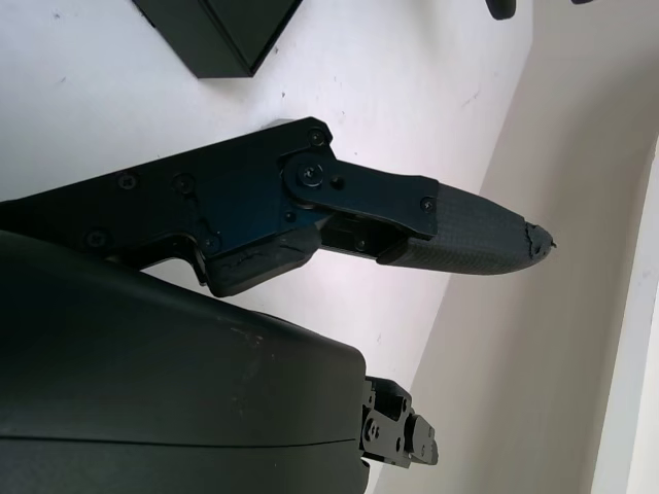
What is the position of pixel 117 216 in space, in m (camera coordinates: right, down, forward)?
(-0.040, -0.006, 0.073)

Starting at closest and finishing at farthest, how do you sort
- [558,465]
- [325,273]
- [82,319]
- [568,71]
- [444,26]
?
[82,319] < [325,273] < [444,26] < [558,465] < [568,71]

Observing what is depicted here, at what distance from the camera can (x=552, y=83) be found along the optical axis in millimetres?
884

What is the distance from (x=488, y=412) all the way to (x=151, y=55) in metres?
0.662

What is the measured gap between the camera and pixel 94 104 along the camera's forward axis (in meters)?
0.170

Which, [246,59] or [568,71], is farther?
[568,71]

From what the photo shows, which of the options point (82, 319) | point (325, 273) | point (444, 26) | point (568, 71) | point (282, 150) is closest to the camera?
point (82, 319)

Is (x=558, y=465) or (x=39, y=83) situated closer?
(x=39, y=83)

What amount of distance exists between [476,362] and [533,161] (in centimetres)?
44.1

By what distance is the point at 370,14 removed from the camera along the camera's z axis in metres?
0.340

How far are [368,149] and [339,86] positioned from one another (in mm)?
74

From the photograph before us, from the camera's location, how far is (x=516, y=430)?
629 millimetres

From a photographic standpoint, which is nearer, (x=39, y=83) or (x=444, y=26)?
(x=39, y=83)

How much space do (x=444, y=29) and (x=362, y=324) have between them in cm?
36.3

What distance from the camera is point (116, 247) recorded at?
7.2 cm

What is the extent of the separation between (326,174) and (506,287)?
68.9cm

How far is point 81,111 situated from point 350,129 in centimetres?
22.1

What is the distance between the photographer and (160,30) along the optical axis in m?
0.179

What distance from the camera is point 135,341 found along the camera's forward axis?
56mm

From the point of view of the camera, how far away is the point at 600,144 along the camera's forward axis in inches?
32.41

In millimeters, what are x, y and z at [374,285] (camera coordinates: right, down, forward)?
(41, 42, 458)

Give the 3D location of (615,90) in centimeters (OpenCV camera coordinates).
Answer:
(59.4, -33.9, 85.9)

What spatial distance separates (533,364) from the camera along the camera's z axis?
0.666 m
